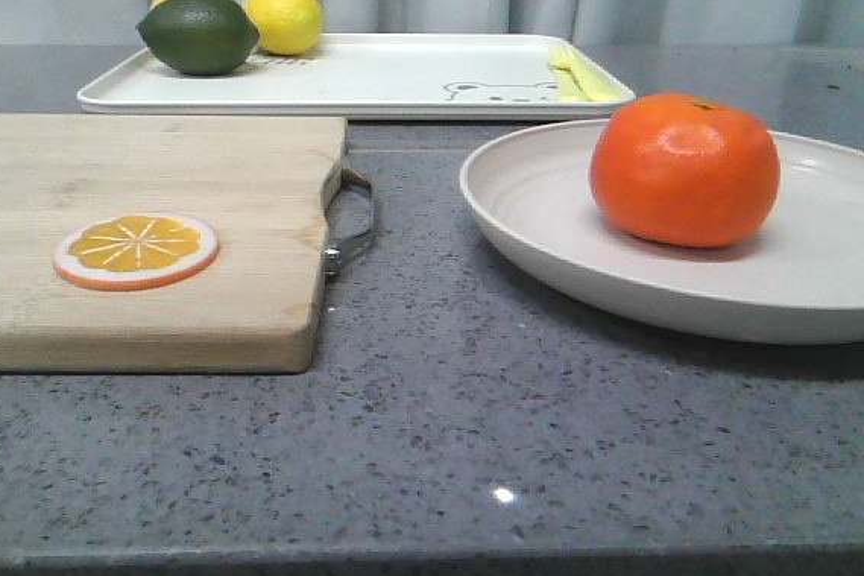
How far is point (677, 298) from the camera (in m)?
0.226
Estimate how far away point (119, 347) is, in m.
0.229
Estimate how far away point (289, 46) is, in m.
0.657
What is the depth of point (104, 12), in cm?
73.7
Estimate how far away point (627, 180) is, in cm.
28.9
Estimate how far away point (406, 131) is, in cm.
48.9
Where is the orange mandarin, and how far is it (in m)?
(671, 167), 0.280 m
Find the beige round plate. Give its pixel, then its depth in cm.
(530, 192), 36.3 cm
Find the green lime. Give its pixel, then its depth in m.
(195, 34), 0.573 m
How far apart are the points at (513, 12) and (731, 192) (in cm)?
55.6
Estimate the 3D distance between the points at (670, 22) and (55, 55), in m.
0.653
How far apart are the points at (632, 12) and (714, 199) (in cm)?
56.6
